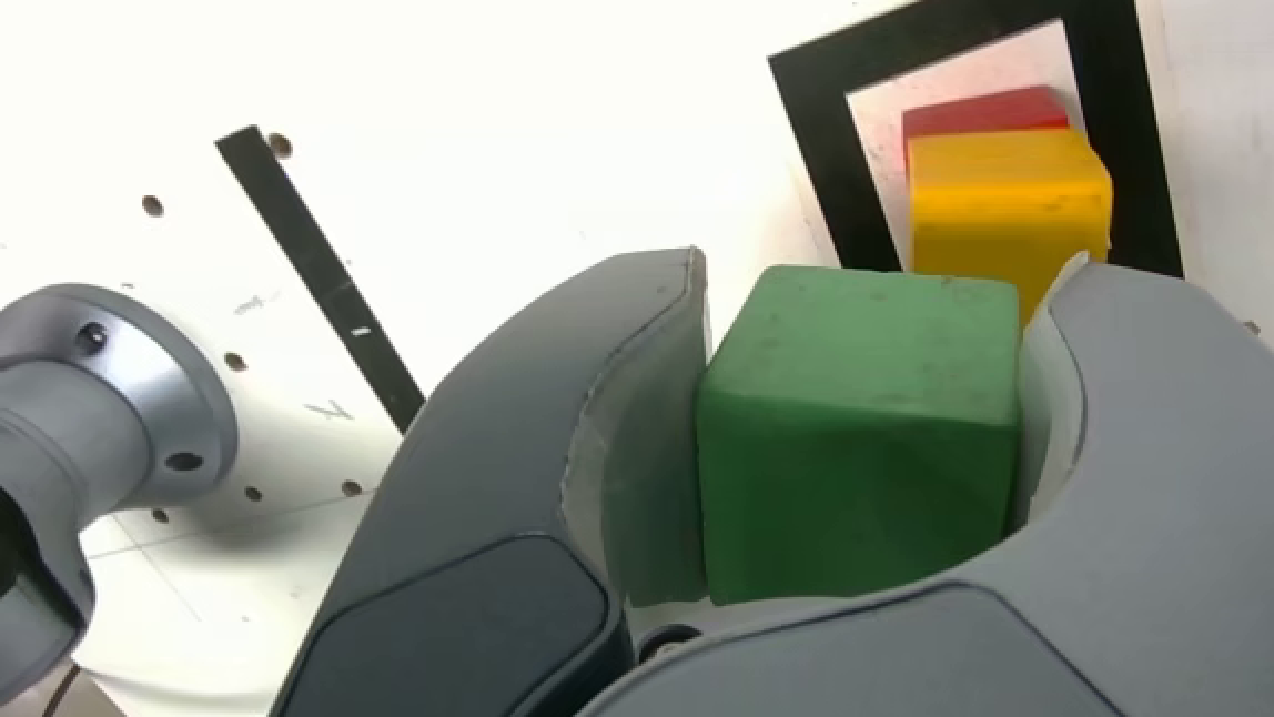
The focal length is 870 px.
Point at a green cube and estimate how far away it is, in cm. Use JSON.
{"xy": [855, 402], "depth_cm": 10.4}
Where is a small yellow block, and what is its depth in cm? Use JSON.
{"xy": [1008, 203], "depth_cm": 18.3}
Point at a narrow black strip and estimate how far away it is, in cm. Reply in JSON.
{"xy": [249, 158], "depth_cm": 30.0}
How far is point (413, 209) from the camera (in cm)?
29.9
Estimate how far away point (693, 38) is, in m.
0.255
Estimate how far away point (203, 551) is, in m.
0.408
